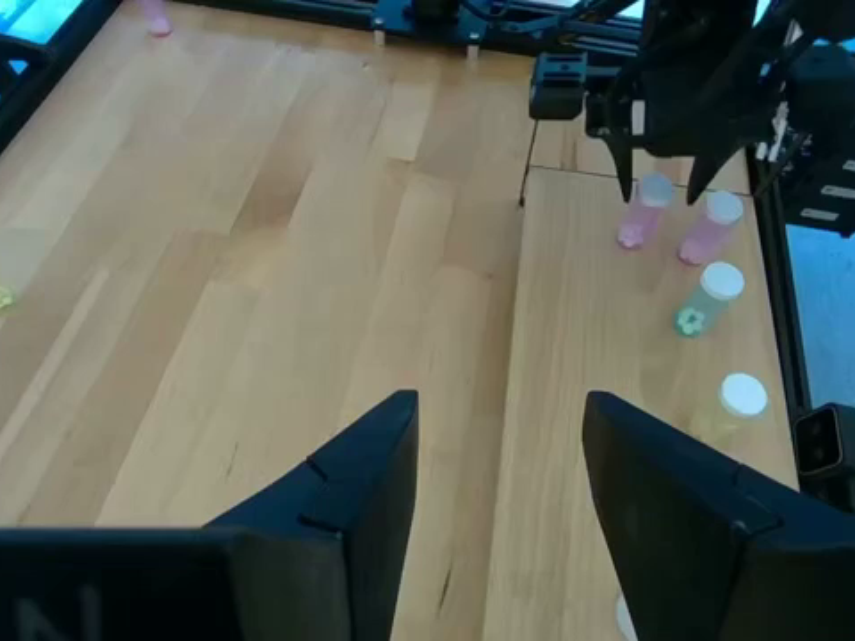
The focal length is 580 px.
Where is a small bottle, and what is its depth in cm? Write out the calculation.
Location: (706, 237)
Edges: (693, 264), (730, 193)
Size in the image = sqrt((730 - 693)^2 + (264 - 193)^2) = 80 px
True size ≈ 6.2 cm
Distance from the camera = focal length * true size / size in the image = 580 * 6.2 / 80 = 45.0 cm
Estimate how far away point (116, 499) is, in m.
0.391
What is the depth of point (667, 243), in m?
0.471
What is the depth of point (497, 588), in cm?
33.7
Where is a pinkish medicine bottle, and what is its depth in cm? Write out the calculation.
Location: (651, 202)
Edges: (631, 248), (661, 175)
Size in the image = sqrt((661 - 631)^2 + (248 - 175)^2) = 79 px
True size ≈ 6.2 cm
Distance from the camera = focal length * true size / size in the image = 580 * 6.2 / 79 = 45.5 cm
